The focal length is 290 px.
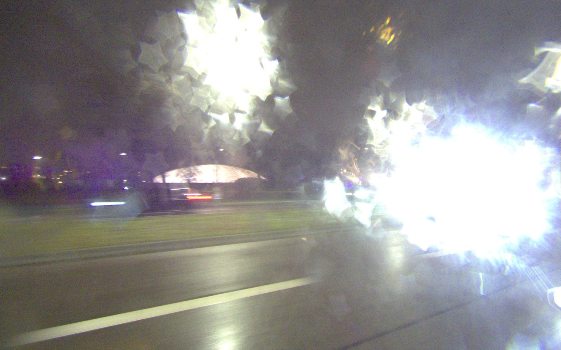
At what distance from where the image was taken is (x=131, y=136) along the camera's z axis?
1971cm

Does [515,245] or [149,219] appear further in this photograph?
[149,219]

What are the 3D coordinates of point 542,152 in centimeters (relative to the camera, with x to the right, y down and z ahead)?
(1728, -158, 1913)

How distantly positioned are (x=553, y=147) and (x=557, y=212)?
8065 mm

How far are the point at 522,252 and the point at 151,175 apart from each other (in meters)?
58.1

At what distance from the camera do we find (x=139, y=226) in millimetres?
7836

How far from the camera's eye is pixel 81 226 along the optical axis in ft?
25.0

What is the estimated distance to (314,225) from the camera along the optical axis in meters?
8.34

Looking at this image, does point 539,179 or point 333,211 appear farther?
point 539,179

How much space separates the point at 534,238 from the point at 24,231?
1292 centimetres

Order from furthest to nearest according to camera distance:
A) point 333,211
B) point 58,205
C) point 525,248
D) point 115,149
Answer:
1. point 115,149
2. point 58,205
3. point 333,211
4. point 525,248

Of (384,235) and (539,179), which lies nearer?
(384,235)

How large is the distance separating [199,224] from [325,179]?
3407 cm

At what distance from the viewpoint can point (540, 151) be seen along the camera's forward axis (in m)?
19.2

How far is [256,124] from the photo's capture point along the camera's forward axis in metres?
79.3

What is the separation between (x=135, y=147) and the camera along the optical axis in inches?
783

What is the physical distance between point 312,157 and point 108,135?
189 ft

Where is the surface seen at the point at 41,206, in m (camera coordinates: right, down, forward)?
(-15.42, 1.80, 18.38)

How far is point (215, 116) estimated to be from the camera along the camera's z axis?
74.0 feet

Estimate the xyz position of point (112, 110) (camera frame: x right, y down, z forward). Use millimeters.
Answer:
(-10636, -4020, 18032)

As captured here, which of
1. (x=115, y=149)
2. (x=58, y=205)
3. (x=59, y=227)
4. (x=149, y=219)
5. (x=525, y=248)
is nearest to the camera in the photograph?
(x=525, y=248)

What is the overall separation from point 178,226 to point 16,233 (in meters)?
3.48

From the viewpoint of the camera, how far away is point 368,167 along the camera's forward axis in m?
35.6
